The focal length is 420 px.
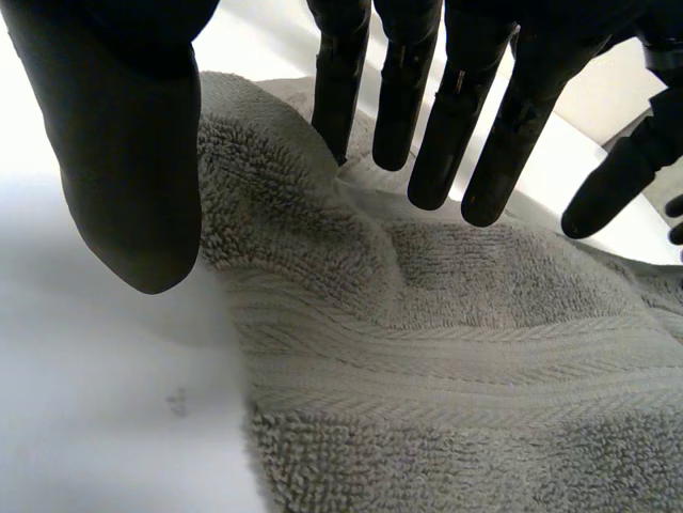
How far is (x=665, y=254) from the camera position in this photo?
54.7 cm
